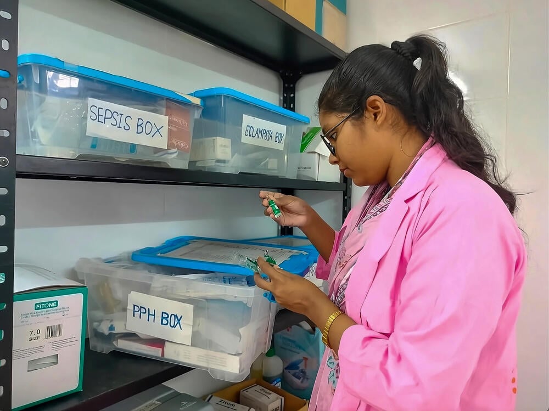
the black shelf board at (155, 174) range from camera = 108 cm.
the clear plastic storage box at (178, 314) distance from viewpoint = 112 cm.
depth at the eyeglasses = 112 cm.
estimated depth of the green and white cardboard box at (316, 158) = 162 cm.
